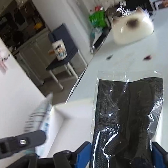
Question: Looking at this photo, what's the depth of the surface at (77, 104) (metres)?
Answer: Approximately 0.369 metres.

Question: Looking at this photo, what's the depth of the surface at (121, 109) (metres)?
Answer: Approximately 0.157 metres.

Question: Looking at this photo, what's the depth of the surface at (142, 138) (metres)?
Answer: Approximately 0.132 metres.

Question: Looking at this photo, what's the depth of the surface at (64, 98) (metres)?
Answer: Approximately 2.173 metres.

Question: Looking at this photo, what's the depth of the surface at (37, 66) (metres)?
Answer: Approximately 2.870 metres.

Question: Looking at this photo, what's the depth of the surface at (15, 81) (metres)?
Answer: Approximately 1.297 metres.

